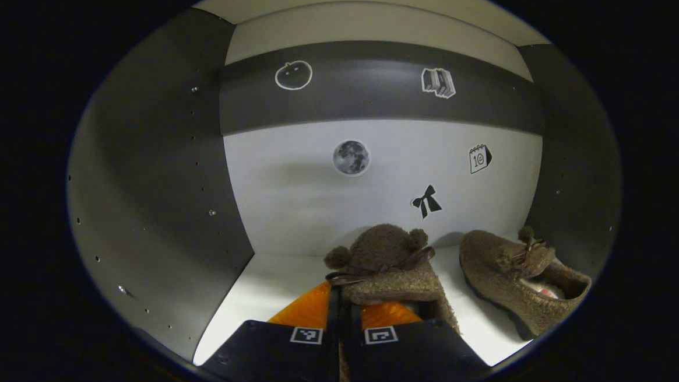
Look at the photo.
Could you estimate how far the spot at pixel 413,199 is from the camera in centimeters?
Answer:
21.8 cm
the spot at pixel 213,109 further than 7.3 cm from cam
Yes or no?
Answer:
Yes
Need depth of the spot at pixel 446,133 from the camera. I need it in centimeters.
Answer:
18.1 cm
